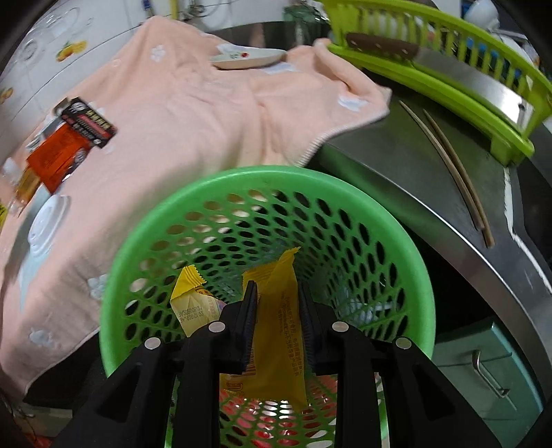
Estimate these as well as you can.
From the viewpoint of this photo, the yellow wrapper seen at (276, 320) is 10.5 cm away.
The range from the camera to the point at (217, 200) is 20.9 cm.
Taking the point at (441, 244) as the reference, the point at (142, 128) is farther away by 9.9 cm.
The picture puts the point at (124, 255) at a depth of 15.8 cm.
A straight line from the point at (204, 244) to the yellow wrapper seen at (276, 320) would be 16.1 cm long.
